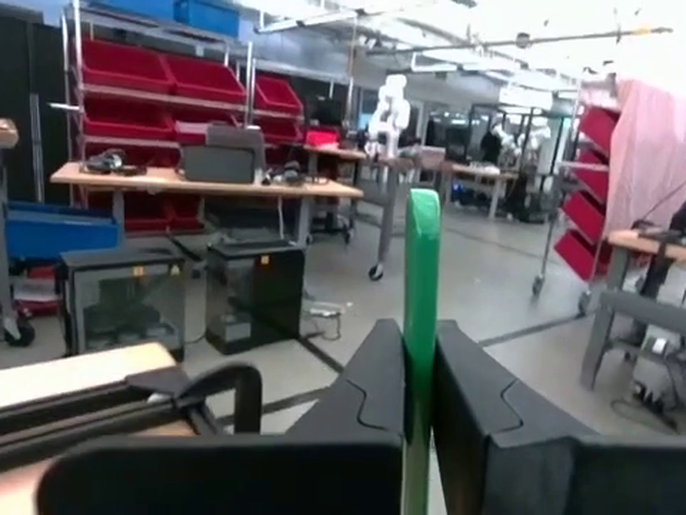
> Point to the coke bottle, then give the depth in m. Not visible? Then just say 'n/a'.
n/a
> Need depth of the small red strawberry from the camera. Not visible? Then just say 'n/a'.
n/a
> Guess how far point column 170, row 153 is from the lens.
Roughly 3.30 metres
> What is the distance between the camera and point column 303, row 374?
Roughly 2.20 metres
